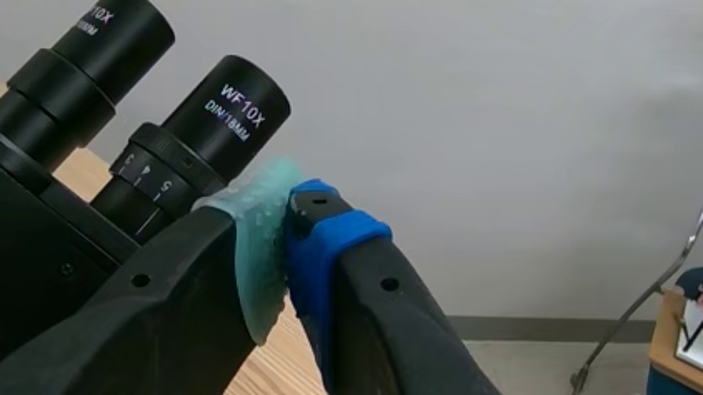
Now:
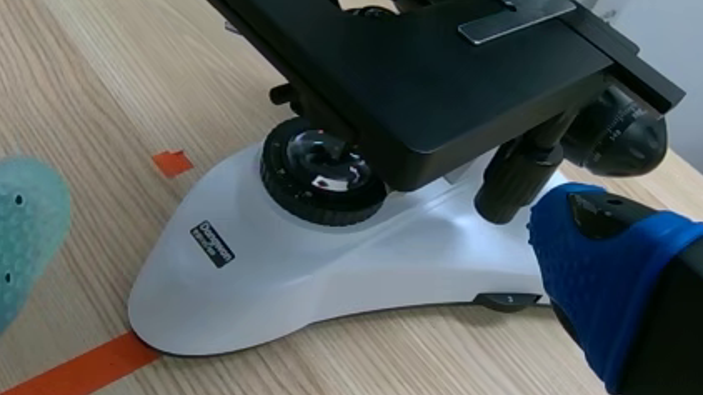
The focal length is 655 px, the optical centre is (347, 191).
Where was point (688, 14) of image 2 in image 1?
[506, 137]
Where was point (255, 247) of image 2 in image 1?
out of view
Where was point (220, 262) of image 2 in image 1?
out of view
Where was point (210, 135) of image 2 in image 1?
out of view
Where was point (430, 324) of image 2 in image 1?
out of view
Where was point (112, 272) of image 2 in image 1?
out of view
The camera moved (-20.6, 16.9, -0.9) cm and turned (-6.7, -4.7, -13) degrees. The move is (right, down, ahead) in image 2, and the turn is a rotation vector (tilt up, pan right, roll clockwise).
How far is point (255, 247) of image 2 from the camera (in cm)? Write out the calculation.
In image 1: out of view, so can't triangulate
Depth ~ 29.6 cm
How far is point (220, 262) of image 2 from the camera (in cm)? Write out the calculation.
In image 1: out of view, so can't triangulate
Depth ~ 29.2 cm
